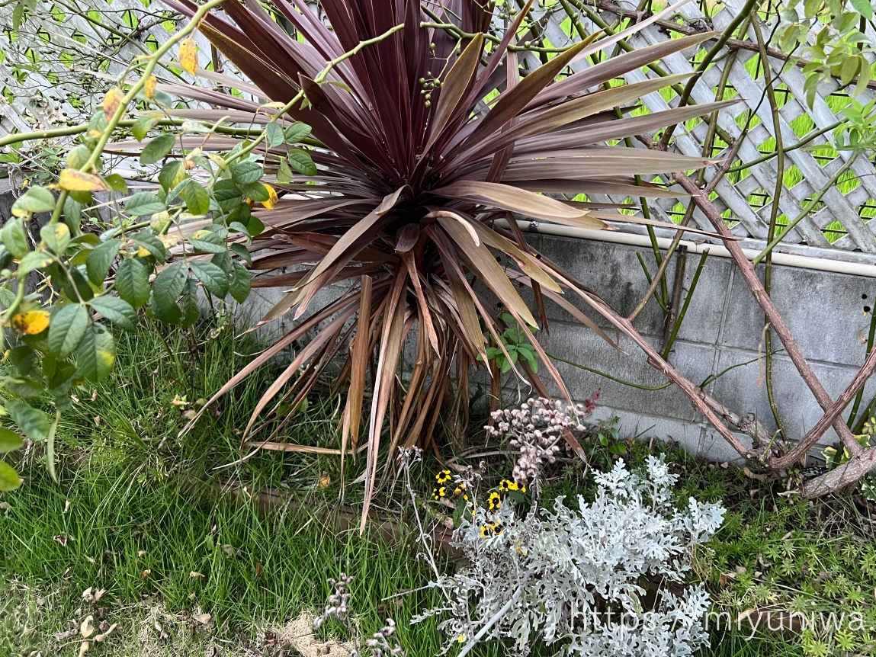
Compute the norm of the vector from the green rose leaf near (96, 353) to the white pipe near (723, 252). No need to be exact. Around 1.1 m
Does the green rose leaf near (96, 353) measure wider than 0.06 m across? Nope
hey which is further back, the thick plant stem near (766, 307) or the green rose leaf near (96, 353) The thick plant stem
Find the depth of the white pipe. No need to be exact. Around 1.5 m
